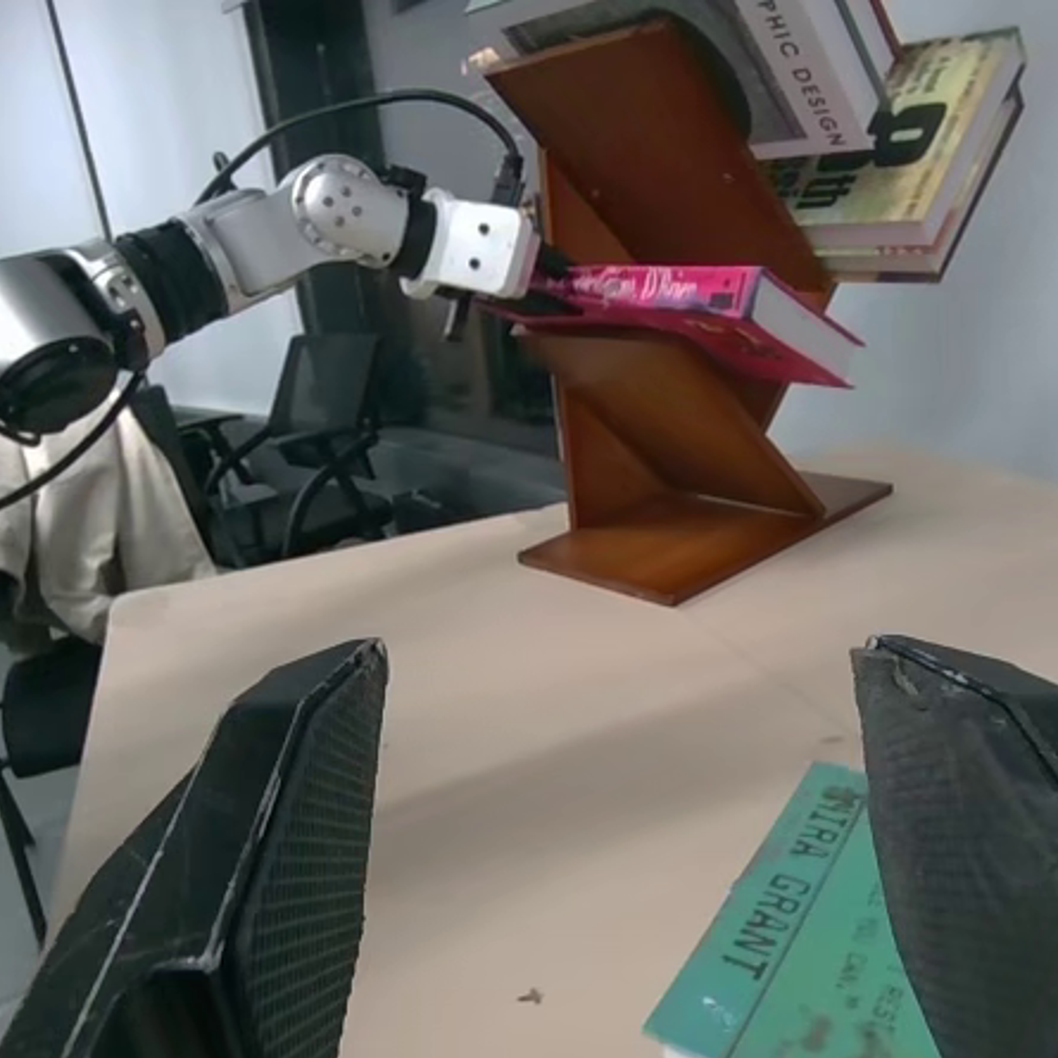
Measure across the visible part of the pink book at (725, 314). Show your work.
True span ≈ 19.9 cm
Edge pixels: (557, 278), (859, 344)
Apparent span = √((859 − 557)² + (344 − 278)²) = 309 px
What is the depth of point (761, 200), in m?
0.643
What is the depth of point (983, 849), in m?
0.072
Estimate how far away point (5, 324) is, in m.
0.435
